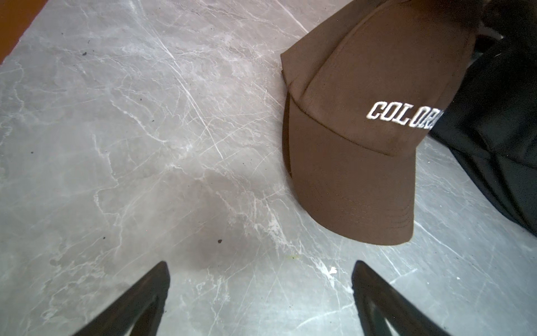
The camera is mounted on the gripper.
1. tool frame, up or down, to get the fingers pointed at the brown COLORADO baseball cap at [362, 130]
up
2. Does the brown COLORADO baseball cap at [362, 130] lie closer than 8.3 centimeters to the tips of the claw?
no
